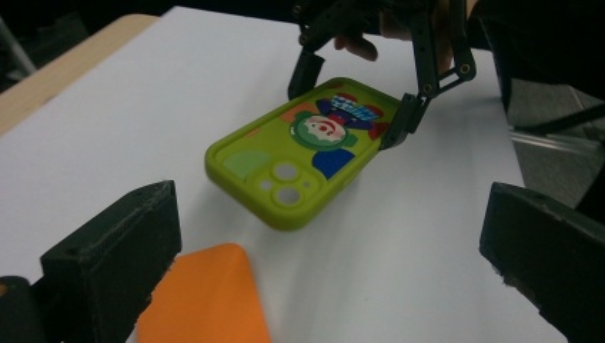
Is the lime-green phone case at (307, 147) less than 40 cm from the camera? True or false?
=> true
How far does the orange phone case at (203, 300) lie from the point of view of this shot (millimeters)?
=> about 199 mm
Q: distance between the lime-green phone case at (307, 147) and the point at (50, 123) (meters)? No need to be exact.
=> about 0.29 m
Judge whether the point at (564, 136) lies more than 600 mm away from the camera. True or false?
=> true
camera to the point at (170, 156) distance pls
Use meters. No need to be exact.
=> about 0.29 m
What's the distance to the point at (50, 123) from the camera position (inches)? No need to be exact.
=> about 13 in
